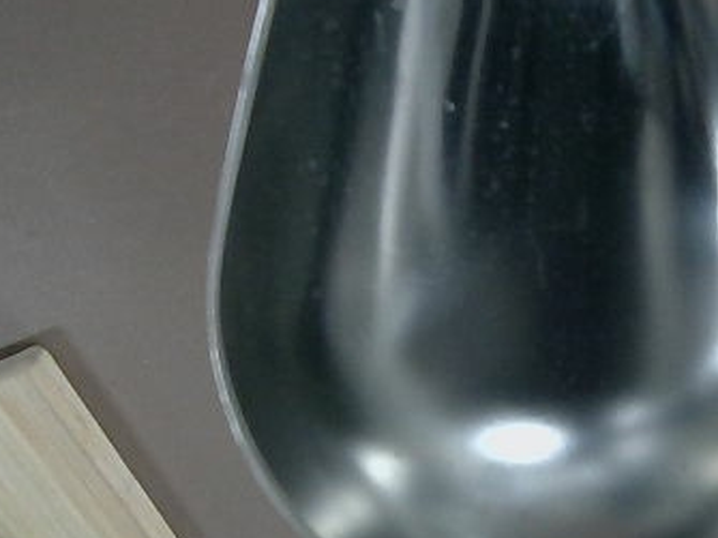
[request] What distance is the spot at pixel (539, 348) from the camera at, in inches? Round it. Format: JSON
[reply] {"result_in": 6}
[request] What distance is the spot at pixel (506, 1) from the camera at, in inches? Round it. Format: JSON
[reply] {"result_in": 6}
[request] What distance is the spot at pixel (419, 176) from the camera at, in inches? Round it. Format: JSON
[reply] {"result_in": 6}
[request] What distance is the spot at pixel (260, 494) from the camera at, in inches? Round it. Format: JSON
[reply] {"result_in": 17}
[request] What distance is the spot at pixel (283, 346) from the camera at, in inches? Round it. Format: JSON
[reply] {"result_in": 6}
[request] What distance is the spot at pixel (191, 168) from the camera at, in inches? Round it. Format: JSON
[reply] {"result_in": 15}
